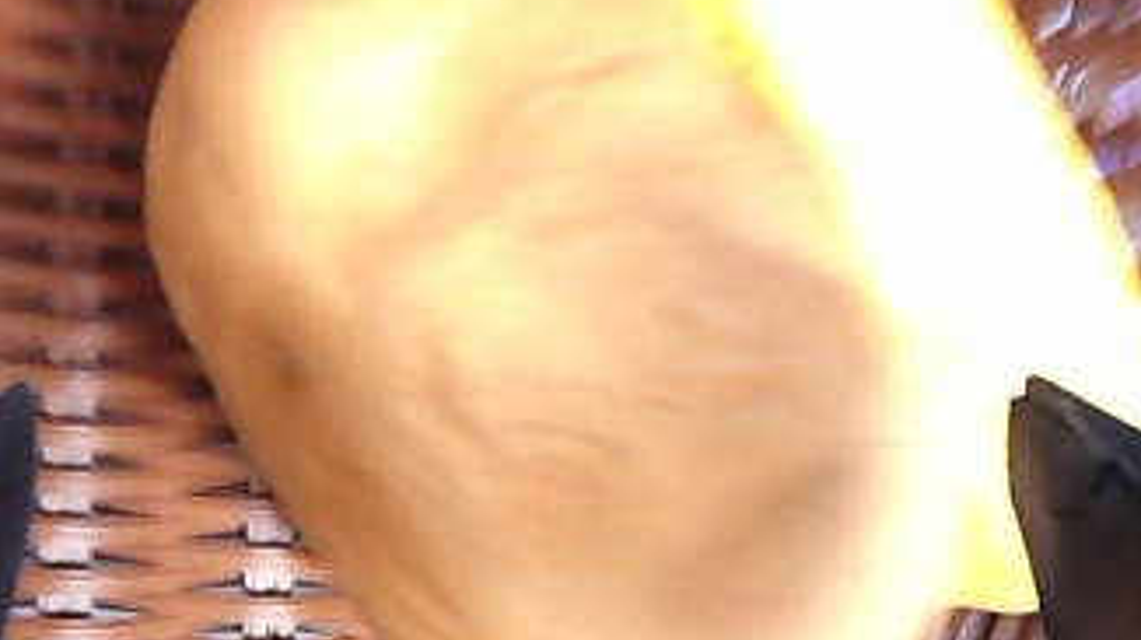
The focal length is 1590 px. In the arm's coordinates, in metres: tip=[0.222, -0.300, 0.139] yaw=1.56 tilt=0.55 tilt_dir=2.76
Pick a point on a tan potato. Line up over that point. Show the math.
Tan potato: pixel (512, 288)
Spot straight below the gripper: (482, 425)
Error right in the picture ≈ 0.003 m
Error up in the picture ≈ 0.013 m
Picture right, in the arm's axes = (cos(yaw), sin(yaw)) = (cos(1.56), sin(1.56)) = (0.011, 1.000)
Picture up, in the arm's axes = (-sin(yaw), cos(yaw)) = (-1.000, 0.011)
Move = error right * picture right + error up * picture up = 0.003 * (0.011, 1.000) + 0.013 * (-1.000, 0.011) = (-0.013, 0.003) m
New position = tip + move = (0.222, -0.300) + (-0.013, 0.003) = (0.209, -0.297) m
Distance to move = sqrt((-0.013)^2 + 0.003^2) = 0.013 m
Lined up before the move (within 0.02 m)? 0.013 < 0.02, so yes
